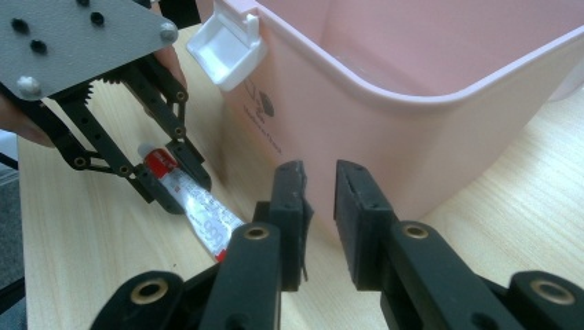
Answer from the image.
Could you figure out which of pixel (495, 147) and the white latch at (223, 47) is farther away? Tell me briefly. The farther one is pixel (495, 147).
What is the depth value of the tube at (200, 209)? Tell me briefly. Somewhere near 200 mm.
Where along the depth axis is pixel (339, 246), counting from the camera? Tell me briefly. 195 mm, roughly.
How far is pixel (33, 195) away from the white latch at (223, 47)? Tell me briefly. approx 199 mm
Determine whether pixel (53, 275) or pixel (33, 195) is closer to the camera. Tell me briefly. Going with pixel (53, 275).
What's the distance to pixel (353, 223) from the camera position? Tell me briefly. Approximately 80 mm.
